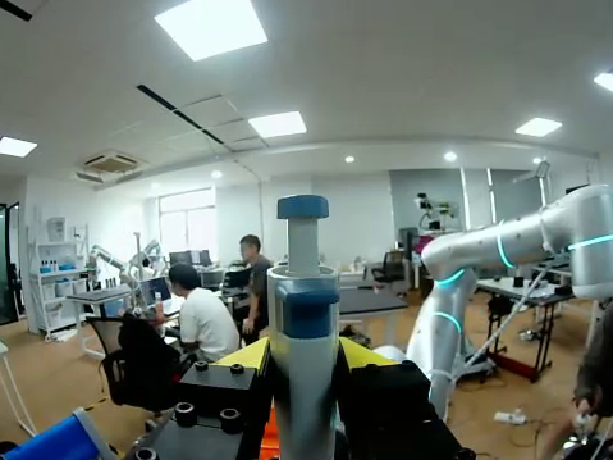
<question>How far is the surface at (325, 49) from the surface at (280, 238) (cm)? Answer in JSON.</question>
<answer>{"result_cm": 394}</answer>
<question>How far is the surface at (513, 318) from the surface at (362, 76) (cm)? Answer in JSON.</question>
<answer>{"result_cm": 356}</answer>
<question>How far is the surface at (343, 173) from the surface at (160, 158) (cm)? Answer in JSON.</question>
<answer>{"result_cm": 343}</answer>
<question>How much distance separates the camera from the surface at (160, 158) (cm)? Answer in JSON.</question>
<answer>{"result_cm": 366}</answer>
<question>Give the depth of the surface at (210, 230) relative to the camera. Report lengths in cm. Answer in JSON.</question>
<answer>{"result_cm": 549}</answer>
